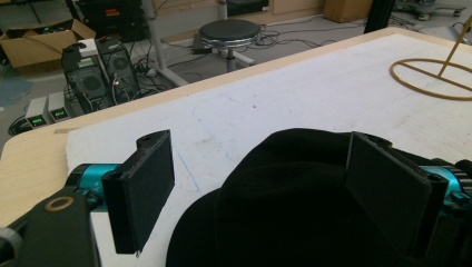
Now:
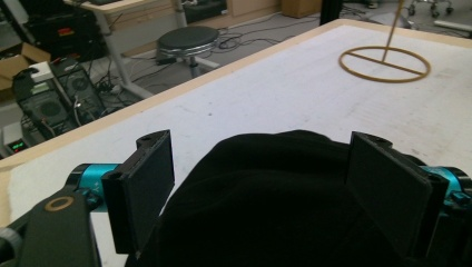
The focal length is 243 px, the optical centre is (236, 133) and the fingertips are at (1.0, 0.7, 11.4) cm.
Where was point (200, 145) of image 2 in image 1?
[244, 134]
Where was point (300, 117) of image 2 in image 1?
[345, 121]
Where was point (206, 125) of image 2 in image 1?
[250, 116]
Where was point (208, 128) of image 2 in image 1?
[252, 119]
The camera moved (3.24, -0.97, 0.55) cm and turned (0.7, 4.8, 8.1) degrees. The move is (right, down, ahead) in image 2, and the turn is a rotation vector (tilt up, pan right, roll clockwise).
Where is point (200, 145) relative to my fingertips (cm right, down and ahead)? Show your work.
Same point in image 1: (244, 134)
Lens distortion: small
Corrected for the turn = (244, 134) rotated by (-0.7, -4.8, -8.1) degrees = (224, 137)
Parallax in x = 224 - 200 = 24 px
Pixels from centre = 224 - 236 = -12 px
Depth = (focal length × move right - pixels from centre × move ahead) / parallax = (243 × 3.24 - (-12) × 0.55) / 24 = (787.32 - (-6.6)) / 24 = 793.92 / 24 = 33.1 cm
Right of the camera = (x - centre x) × depth / focal length = (200 - 236) × 33.1 / 243 = -4.9 cm
Down from the camera = (y - centre y) × depth / focal length = (145 - 133) × 33.1 / 243 = 1.6 cm
From the fingertips = (right, down, depth) - fingertips = (-4.9, 1.6, 33.1) - (1.0, 0.7, 11.4) = (-5.9, 0.9, 21.7) cm
Would the fingertips close on that exact spot? no
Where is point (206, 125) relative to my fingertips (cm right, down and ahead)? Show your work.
Same point in image 1: (250, 116)
Lens distortion: small
Corrected for the turn = (250, 116) rotated by (-0.7, -4.8, -8.1) degrees = (227, 119)
Parallax in x = 227 - 206 = 21 px
Pixels from centre = 227 - 236 = -9 px
Depth = (focal length × move right - pixels from centre × move ahead) / parallax = (243 × 3.24 - (-9) × 0.55) / 21 = (787.32 - (-4.95)) / 21 = 792.27 / 21 = 37.7 cm
Right of the camera = (x - centre x) × depth / focal length = (206 - 236) × 37.7 / 243 = -4.7 cm
Down from the camera = (y - centre y) × depth / focal length = (125 - 133) × 37.7 / 243 = -1.2 cm
From the fingertips = (right, down, depth) - fingertips = (-4.7, -1.2, 37.7) - (1.0, 0.7, 11.4) = (-5.7, -1.9, 26.3) cm
Would the fingertips close on that exact spot? no
